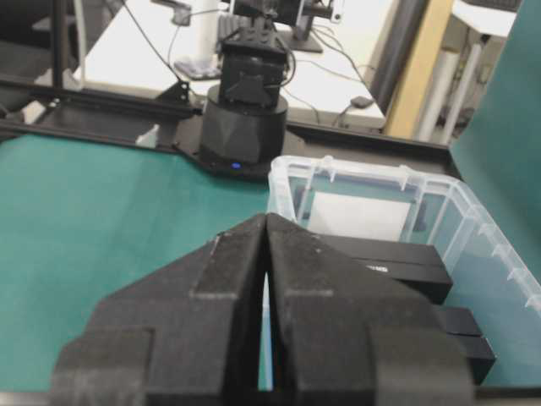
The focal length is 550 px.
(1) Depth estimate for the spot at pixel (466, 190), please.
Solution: 516 millimeters.
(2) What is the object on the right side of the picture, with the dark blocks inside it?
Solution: It is a clear plastic bin.
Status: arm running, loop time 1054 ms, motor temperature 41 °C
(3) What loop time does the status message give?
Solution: The loop time is 1054 ms.
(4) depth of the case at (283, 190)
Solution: 464 millimeters.
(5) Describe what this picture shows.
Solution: A dark gripper reaches in from the bottom over a green surface, with a clear plastic bin holding black box-shaped objects on the right and a black robot base at the back in front of a white table.
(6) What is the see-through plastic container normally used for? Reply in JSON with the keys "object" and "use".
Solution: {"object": "clear plastic container", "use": "storing or carrying things"}
